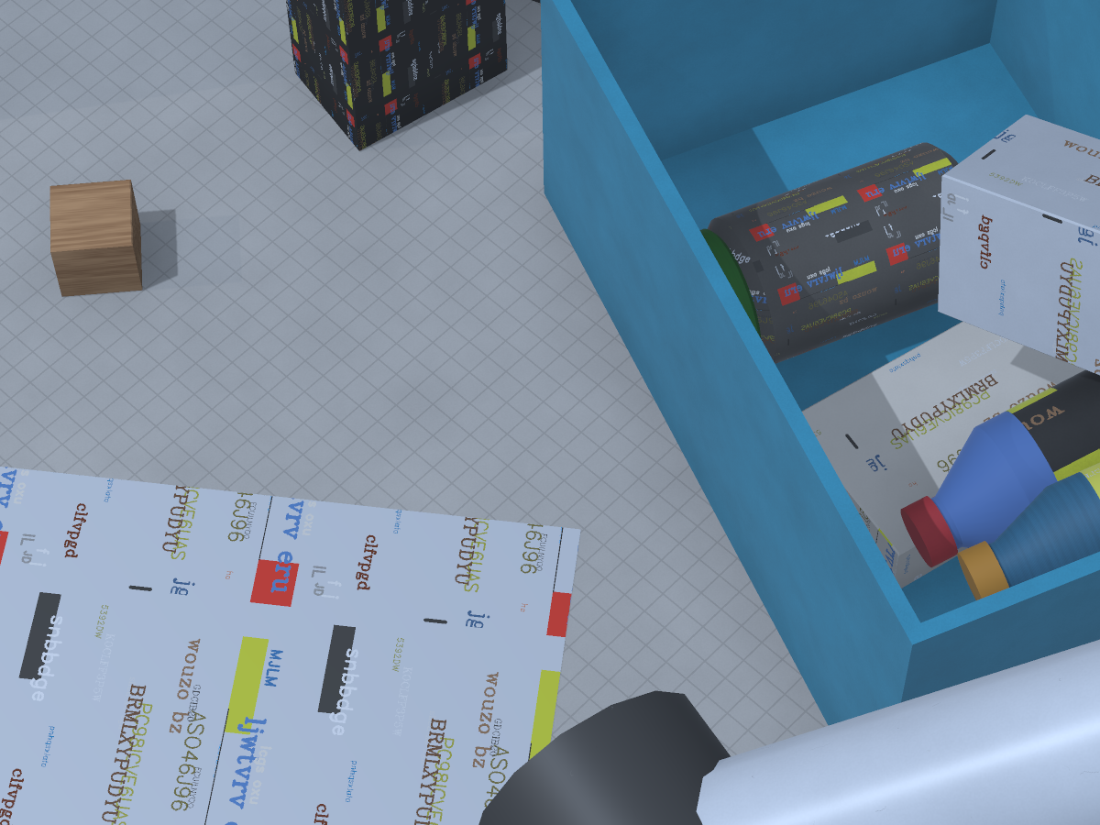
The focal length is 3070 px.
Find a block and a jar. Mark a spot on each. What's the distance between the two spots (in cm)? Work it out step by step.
Block: pixel (95, 237), depth ≈ 150.7 cm
Jar: pixel (837, 251), depth ≈ 145.7 cm
Offset in the image plane ≈ 36.0 cm
Depth offset = 150.7 − 145.7 = 5.0 cm
Distance = √(offset in the image plane² + depth offset²) = √(36.0² + 5.0²) = 36.3 cm
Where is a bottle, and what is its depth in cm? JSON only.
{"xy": [1008, 467], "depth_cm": 136.3}
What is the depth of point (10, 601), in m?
1.446
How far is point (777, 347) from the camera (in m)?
1.464
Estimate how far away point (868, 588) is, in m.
1.270
